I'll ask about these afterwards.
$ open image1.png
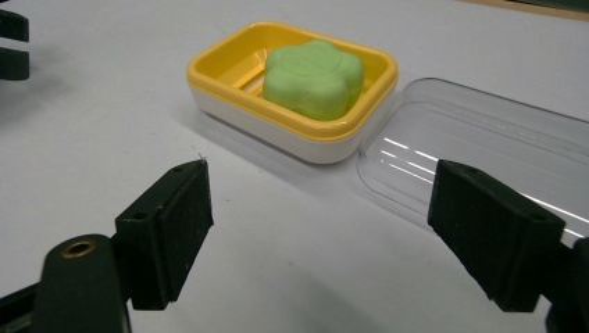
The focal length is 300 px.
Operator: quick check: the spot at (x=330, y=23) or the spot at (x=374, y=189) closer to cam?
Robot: spot at (x=374, y=189)
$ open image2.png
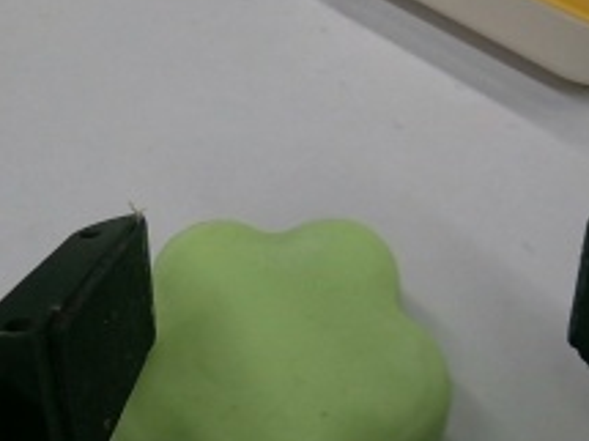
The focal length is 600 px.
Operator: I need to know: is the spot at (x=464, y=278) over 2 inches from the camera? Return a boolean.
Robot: True
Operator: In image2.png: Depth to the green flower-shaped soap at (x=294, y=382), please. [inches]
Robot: 4.0
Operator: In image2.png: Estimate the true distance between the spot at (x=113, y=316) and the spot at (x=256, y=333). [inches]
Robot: 1.3
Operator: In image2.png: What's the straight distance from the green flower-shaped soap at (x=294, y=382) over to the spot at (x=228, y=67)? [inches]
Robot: 5.2
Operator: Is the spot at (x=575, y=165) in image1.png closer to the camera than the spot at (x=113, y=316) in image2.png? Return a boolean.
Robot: False
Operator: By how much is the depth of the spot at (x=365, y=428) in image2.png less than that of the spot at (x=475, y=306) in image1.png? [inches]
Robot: 1.3
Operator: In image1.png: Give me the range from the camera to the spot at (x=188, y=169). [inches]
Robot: 3.5
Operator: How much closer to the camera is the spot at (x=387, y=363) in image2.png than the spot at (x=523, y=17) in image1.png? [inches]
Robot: 7.9
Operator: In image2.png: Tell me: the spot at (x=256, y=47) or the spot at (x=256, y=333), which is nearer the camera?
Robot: spot at (x=256, y=333)
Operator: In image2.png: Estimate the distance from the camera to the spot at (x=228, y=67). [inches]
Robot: 8.0
